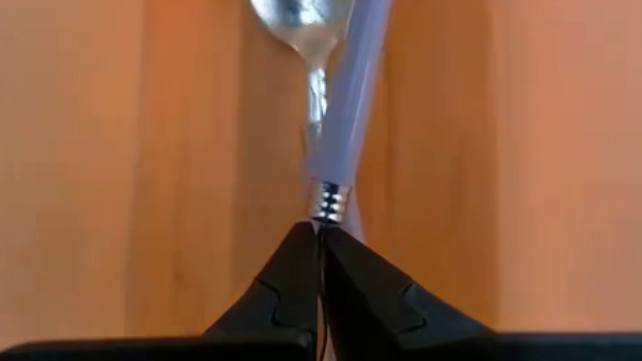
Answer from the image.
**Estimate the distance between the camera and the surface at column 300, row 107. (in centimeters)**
13.2 cm

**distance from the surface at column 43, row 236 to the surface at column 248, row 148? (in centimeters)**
7.6 cm

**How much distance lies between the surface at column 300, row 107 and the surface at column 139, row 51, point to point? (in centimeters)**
5.8 cm

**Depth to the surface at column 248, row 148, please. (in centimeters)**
13.3 cm

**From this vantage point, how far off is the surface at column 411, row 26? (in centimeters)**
12.9 cm

